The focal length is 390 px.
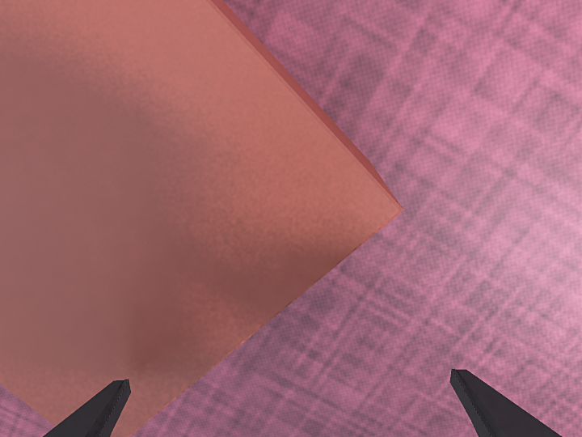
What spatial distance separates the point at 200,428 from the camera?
21.2 centimetres

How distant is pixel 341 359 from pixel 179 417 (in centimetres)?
9.4

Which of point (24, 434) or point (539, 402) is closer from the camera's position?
point (539, 402)

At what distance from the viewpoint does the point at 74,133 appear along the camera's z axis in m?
0.095

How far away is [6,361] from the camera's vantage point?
11.7cm

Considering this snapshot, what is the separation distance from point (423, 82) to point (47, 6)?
0.123 meters

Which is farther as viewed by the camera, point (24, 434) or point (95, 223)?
point (24, 434)

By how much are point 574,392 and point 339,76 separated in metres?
0.183

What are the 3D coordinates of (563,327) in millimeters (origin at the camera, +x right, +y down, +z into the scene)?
(123, 49, 178)

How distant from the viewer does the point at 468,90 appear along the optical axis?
0.151 m

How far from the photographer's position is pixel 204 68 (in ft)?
0.289

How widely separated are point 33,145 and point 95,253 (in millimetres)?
31

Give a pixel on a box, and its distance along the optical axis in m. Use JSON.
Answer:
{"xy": [157, 197], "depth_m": 0.098}

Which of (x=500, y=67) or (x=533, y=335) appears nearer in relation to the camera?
(x=500, y=67)

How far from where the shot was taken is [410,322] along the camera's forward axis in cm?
18.3

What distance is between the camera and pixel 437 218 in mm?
167

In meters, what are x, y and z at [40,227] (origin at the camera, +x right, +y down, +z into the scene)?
(-0.066, 0.002, 0.103)

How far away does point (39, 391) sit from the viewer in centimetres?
12.0
